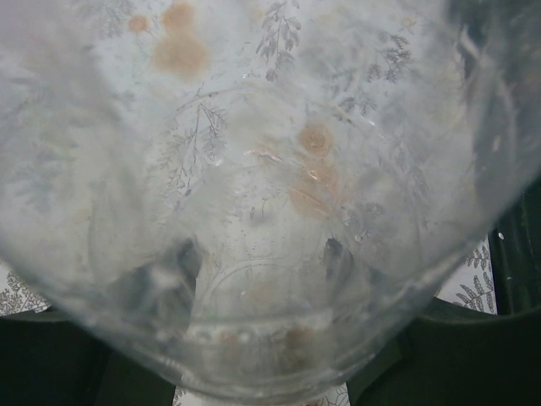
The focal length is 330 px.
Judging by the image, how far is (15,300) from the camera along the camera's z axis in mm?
214

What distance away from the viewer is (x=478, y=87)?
0.251 meters

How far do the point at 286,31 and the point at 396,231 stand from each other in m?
0.191

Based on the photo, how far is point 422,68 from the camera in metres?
0.259

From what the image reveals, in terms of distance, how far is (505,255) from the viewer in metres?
0.206

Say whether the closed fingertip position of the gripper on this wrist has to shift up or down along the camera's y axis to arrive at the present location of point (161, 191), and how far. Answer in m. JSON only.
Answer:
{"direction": "up", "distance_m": 0.029}

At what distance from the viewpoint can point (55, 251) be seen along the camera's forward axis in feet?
0.780

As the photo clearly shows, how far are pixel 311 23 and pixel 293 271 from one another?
0.213 metres

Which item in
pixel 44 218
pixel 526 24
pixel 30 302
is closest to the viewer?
pixel 30 302

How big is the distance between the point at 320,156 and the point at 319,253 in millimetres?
70

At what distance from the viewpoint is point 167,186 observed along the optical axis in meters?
0.245

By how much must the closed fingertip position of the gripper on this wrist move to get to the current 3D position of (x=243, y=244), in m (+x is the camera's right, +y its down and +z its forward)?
(-0.012, 0.008, 0.070)

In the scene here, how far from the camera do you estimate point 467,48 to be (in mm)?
264

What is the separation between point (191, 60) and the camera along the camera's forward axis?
278 millimetres

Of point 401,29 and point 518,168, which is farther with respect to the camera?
point 401,29

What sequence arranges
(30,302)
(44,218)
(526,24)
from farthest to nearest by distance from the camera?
1. (526,24)
2. (44,218)
3. (30,302)

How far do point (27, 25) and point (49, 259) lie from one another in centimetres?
23.0

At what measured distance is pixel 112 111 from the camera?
10.46 inches

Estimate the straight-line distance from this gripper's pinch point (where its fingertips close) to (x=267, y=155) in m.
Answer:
0.107

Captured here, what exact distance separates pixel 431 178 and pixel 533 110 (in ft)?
0.356

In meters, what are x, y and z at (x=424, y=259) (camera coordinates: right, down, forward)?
(0.103, 0.034, 0.210)

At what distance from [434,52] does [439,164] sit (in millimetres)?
101

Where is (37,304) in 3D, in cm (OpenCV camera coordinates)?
(-14.7, 6.4, 21.3)

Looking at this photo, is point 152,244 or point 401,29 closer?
point 152,244

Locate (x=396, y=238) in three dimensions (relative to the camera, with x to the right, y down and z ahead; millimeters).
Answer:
(86, 21, 215)

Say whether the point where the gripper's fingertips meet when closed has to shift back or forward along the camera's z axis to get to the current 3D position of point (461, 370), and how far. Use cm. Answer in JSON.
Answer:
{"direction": "back", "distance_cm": 9.8}
